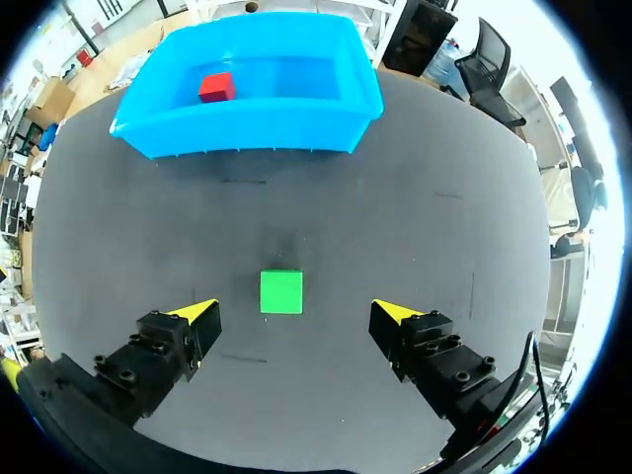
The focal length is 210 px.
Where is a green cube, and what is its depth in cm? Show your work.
Pixel: (280, 292)
Opposite edges: (260, 292), (302, 292)
Size in pixels = 302 - 260 = 42 px
Actual size ~ 2.9 cm
Distance = focal length * actual size / size in pixels = 210 * 2.9 / 42 = 14.5 cm
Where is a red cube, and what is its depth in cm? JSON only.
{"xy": [217, 87], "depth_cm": 15.3}
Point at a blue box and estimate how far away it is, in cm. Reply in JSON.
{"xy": [247, 124], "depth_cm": 13.8}
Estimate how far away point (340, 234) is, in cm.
17.2
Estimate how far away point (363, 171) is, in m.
0.181
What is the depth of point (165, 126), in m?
0.121
